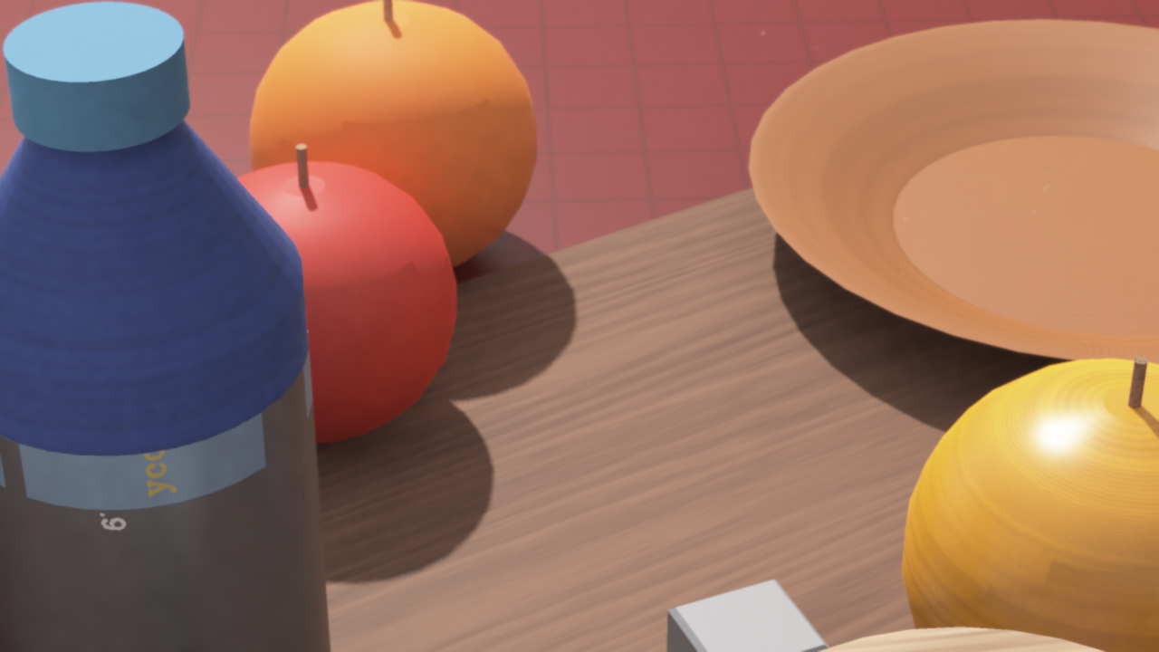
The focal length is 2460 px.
**Question:** Depth to the point at column 986, row 4, please. In centimetres, please. Roughly is fine.
**Answer:** 78 cm

**Question:** What distance separates the bottle at column 146, row 365 from the camera (centimetres)? Roughly is fine.
**Answer:** 42 cm

**Question:** Say whether the point at column 440, row 127 is located less than 20 cm from the camera that shot this.
**Answer:** No

